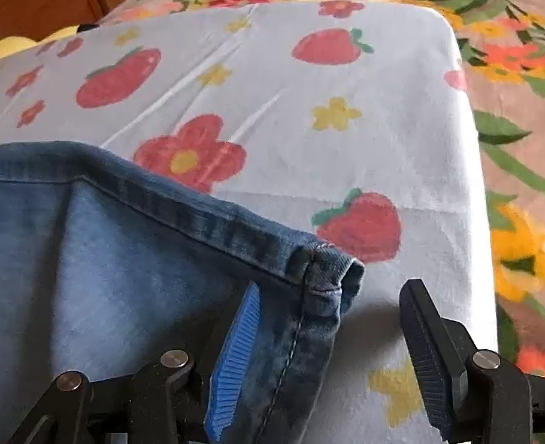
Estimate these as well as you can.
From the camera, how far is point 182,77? about 9.2 inches
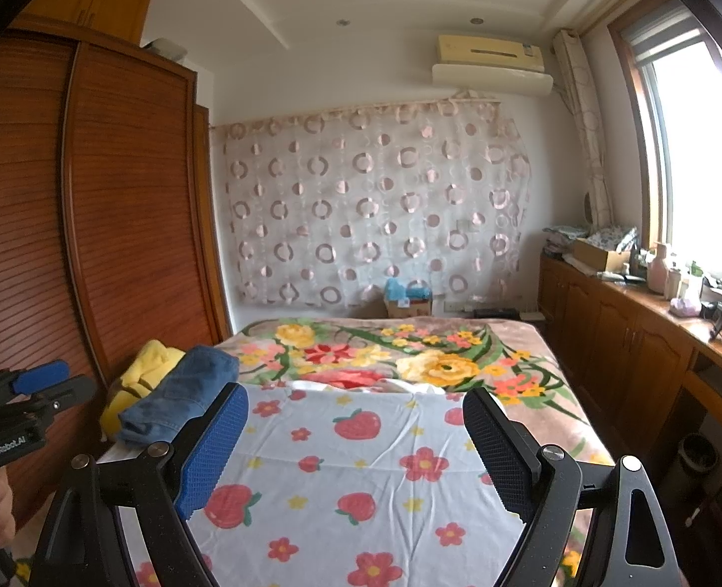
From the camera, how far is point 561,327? about 65.9 inches
